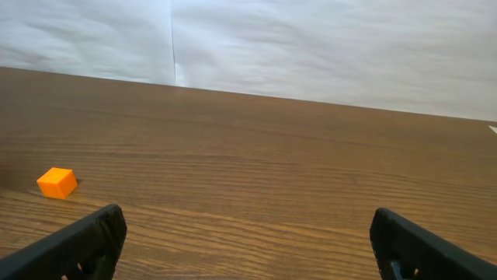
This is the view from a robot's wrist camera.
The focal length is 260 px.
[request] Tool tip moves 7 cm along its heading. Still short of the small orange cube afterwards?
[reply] yes
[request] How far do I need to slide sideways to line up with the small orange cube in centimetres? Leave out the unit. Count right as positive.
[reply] -23.0
